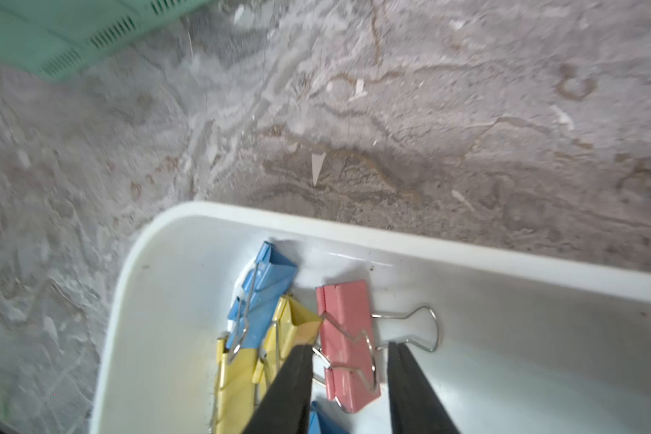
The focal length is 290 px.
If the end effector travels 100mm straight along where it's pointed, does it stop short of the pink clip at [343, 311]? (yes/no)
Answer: No.
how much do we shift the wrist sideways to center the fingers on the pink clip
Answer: Left: 5mm.
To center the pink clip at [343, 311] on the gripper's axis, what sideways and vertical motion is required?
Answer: Left: 5mm / down: 24mm.
